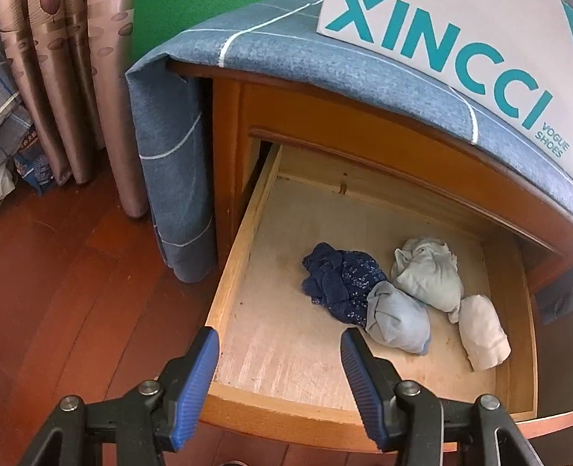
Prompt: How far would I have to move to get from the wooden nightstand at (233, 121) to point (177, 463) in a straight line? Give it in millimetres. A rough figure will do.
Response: approximately 516 millimetres

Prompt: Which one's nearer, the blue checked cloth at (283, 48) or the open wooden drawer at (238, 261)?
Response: the blue checked cloth

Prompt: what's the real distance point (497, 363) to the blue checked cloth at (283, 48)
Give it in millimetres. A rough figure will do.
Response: approximately 357 millimetres

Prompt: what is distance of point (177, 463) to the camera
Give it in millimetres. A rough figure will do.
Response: approximately 339 millimetres

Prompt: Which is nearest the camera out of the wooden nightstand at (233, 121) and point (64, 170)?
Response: the wooden nightstand at (233, 121)

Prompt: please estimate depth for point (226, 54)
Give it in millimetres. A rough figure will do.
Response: approximately 110 millimetres

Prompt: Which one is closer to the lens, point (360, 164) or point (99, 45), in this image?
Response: point (360, 164)

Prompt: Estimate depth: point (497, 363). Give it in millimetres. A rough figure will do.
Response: approximately 233 millimetres

